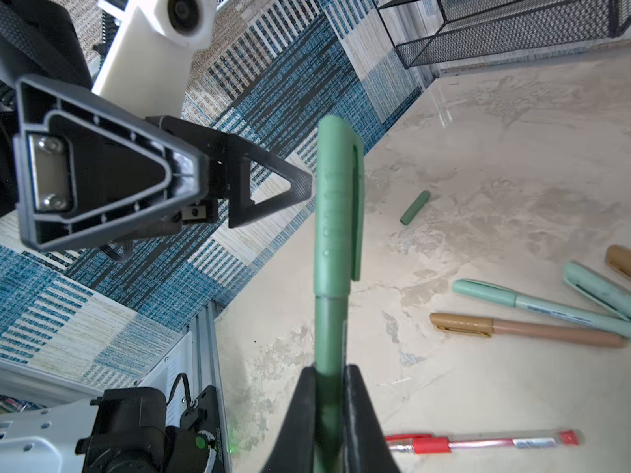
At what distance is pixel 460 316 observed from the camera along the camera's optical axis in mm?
257

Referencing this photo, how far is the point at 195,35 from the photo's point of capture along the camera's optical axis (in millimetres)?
164

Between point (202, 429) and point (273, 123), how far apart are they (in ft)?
1.67

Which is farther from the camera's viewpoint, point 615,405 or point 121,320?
point 121,320

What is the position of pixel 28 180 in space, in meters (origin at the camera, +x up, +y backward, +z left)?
(0.021, -0.112, 0.113)

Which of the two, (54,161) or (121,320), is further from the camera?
(121,320)

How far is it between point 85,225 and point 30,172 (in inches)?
1.03

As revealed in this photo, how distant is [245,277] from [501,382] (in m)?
0.54

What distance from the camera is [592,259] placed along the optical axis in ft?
0.73

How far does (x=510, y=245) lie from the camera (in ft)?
0.90

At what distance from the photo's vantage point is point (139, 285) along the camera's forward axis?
0.57 m

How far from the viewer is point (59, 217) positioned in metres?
0.11

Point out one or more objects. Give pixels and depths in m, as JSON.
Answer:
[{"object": "worktop", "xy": [529, 389], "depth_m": 0.203}, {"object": "dark green pen", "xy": [330, 327], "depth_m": 0.087}, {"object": "short dark green cap", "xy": [415, 208], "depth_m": 0.381}]

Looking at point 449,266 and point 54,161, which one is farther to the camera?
point 449,266

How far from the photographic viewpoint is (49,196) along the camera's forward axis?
4.51 inches

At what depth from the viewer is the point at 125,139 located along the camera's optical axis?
107mm

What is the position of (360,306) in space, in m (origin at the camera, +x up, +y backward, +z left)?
(-0.087, -0.355, -0.061)

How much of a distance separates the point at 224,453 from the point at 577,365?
39.7 cm
